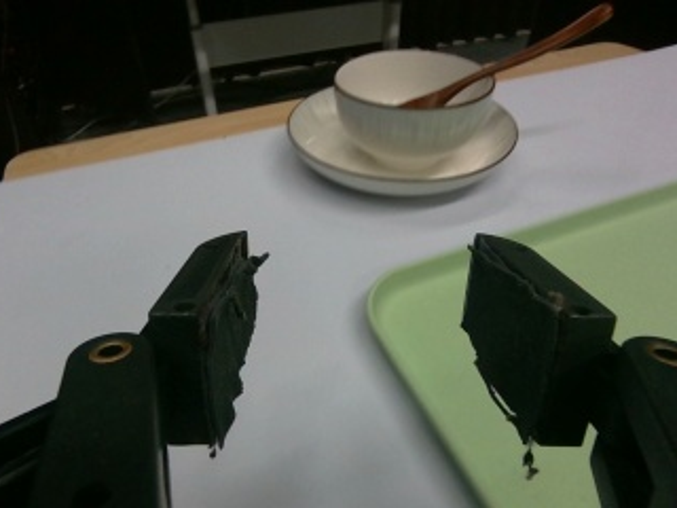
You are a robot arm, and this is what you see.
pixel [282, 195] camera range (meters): 0.35
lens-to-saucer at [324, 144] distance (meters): 0.37
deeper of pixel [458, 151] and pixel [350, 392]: pixel [458, 151]
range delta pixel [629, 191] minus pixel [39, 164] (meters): -0.07
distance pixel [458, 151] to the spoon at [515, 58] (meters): 0.07
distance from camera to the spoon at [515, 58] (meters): 0.33
